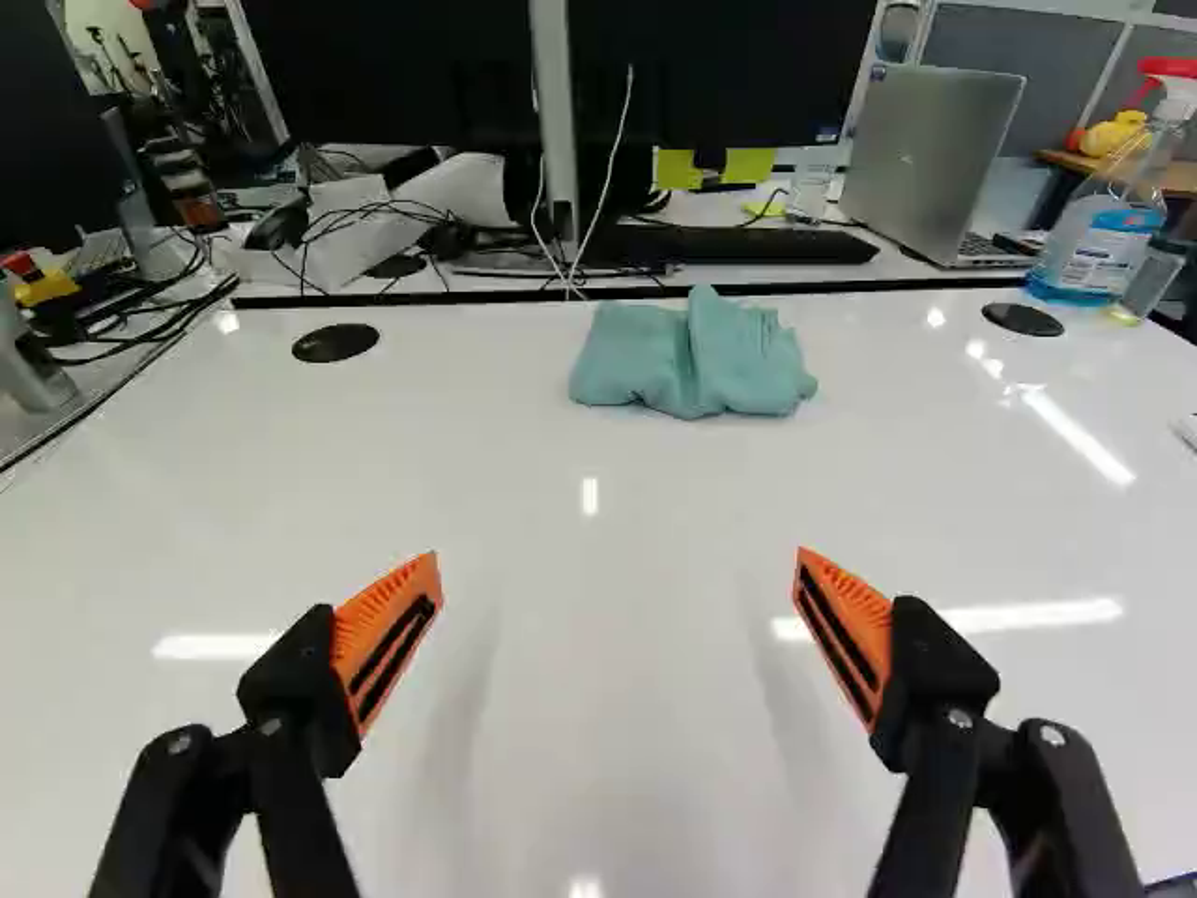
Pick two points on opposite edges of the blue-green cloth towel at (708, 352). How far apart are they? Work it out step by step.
Real span: about 22.6 cm
Edges: (582, 352), (799, 352)
Span in pixels = 799 - 582 = 217 px
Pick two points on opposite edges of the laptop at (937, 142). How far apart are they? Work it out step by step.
Real span: about 26.2 cm
Edges: (937, 68), (937, 262)
Span in pixels = 262 - 68 = 194 px
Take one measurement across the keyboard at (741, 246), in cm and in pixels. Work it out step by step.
Real span: about 43.4 cm
Edges: (588, 246), (874, 246)
Span in pixels = 874 - 588 = 286 px
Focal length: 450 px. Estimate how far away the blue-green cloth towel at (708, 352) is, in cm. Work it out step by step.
Depth = focal length * real span / span in pixels = 450 * 22.6 / 217 = 46.9 cm
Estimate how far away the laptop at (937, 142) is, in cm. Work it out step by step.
Depth = focal length * real span / span in pixels = 450 * 26.2 / 194 = 60.8 cm
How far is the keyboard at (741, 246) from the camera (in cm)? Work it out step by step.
Depth = focal length * real span / span in pixels = 450 * 43.4 / 286 = 68.3 cm
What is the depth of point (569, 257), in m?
0.640
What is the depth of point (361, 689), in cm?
12.7
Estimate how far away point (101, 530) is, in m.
0.288
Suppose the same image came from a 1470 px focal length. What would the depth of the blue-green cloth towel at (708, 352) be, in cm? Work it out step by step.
Depth = focal length * real span / span in pixels = 1470 * 22.6 / 217 = 153.1 cm
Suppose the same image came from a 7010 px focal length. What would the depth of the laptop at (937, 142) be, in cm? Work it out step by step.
Depth = focal length * real span / span in pixels = 7010 * 26.2 / 194 = 946.7 cm
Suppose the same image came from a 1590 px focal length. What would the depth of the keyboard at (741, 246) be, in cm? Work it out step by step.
Depth = focal length * real span / span in pixels = 1590 * 43.4 / 286 = 241.3 cm
